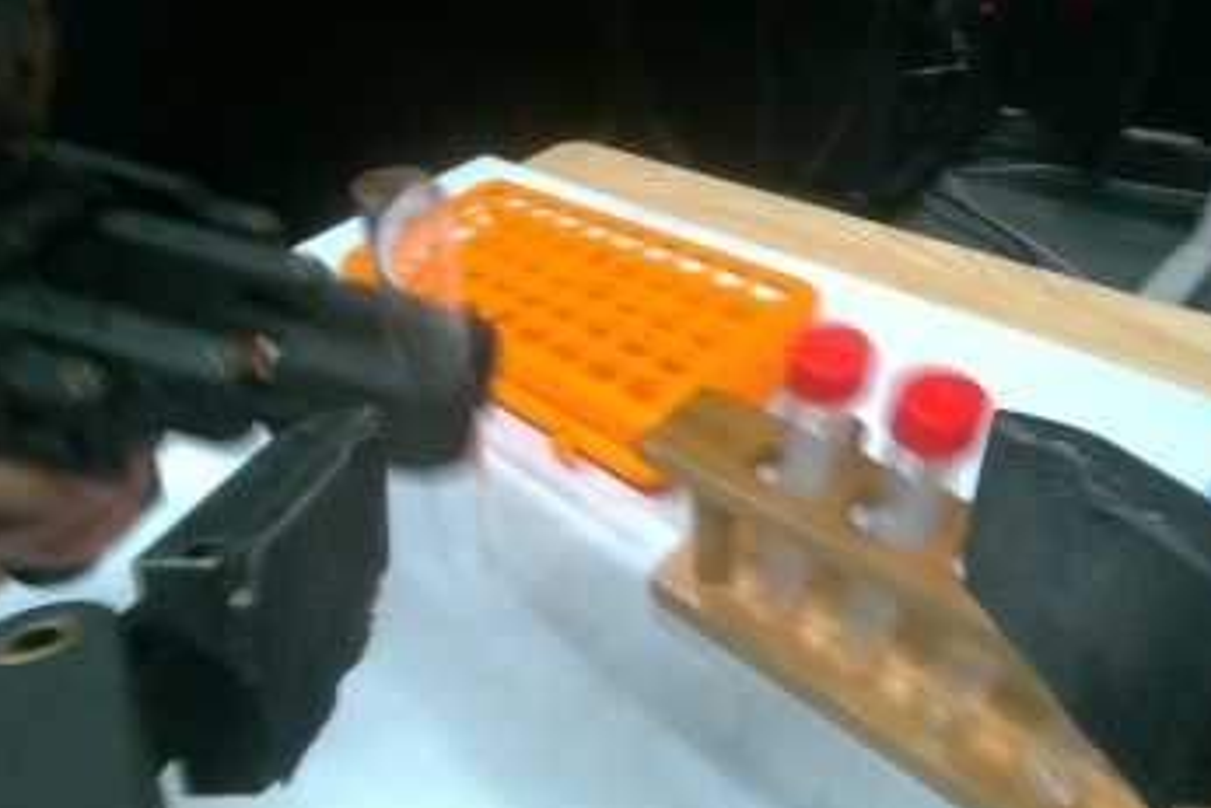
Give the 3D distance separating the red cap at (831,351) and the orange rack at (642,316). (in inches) 6.9
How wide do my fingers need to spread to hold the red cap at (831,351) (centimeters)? 1.8
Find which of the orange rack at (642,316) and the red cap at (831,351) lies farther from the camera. orange rack
